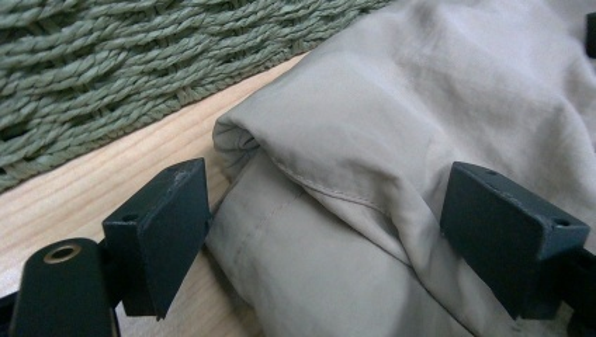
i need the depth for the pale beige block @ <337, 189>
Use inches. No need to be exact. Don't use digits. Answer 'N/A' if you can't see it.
N/A
How far into the scene is the cloth @ <352, 141>, counting from the camera? Use inches. No need to be exact. Don't use digits. Answer 'N/A' if you can't see it.
Three inches.
